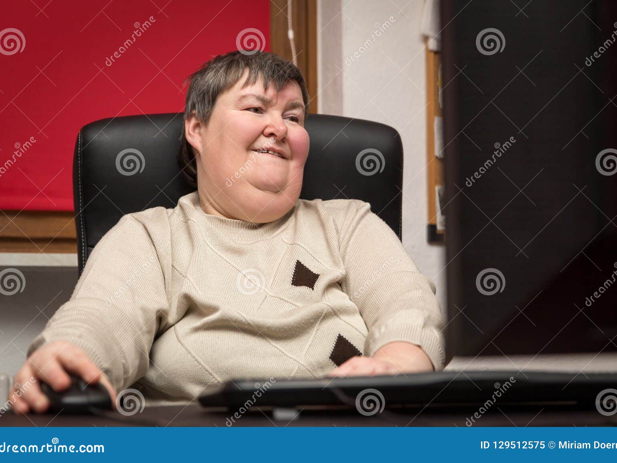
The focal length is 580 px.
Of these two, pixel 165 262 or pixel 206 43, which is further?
pixel 206 43

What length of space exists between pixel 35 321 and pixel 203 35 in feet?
3.25

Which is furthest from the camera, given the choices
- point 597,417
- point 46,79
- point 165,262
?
point 46,79

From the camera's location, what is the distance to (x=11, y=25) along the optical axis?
1613 mm

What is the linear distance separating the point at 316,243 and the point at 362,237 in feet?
0.27

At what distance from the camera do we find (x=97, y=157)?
1.10m

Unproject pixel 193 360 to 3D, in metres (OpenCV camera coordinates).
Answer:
(-0.17, 0.19, 0.85)

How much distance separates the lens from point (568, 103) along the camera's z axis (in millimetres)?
286

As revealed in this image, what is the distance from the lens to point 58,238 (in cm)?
166

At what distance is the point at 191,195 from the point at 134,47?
853 mm

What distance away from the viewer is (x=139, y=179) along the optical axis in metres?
1.12

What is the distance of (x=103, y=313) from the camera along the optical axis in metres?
0.78

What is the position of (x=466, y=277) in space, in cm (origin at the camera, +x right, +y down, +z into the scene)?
(8, 2, 28)

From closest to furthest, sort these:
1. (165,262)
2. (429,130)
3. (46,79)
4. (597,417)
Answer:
(597,417)
(165,262)
(46,79)
(429,130)

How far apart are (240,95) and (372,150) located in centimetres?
32

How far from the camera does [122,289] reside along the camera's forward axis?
0.85 meters

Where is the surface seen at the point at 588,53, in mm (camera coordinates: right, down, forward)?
(134, -85, 280)

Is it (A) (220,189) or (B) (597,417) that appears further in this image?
(A) (220,189)

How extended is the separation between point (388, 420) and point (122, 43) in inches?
65.0

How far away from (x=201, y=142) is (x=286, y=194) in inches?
7.6

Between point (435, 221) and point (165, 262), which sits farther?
point (435, 221)

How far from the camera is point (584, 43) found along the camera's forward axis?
0.28 meters

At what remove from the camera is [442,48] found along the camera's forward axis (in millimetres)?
280
